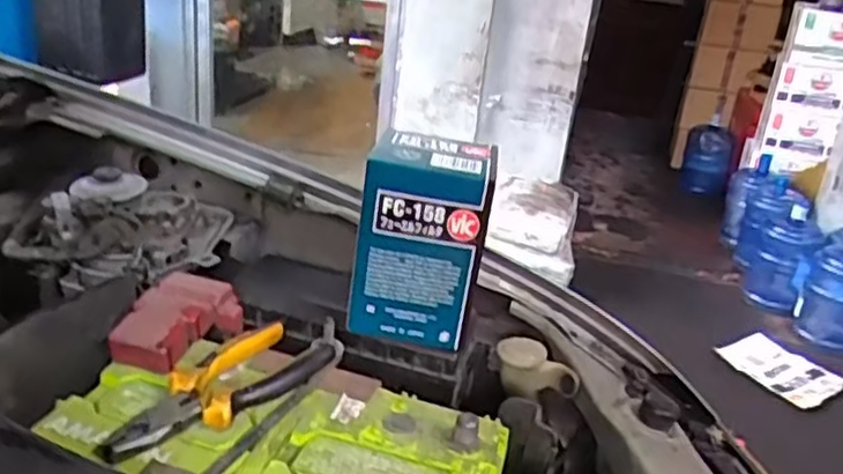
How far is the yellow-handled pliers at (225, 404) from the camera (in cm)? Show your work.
Edges: (95, 454), (334, 323)
True span across the line of sight ≈ 18.9 cm
Apparent span = √((334 - 95)² + (454 - 323)²) = 273 px
Focal length ≈ 760 px
Depth = focal length · true span / apparent span = 760 · 18.9 / 273 = 52.6 cm
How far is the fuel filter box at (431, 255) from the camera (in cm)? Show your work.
Edges: (437, 136), (403, 343)
True span across the line of sight ≈ 17.8 cm
Apparent span = √((437 - 403)² + (343 - 136)²) = 210 px
Depth = focal length · true span / apparent span = 760 · 17.8 / 210 = 64.4 cm
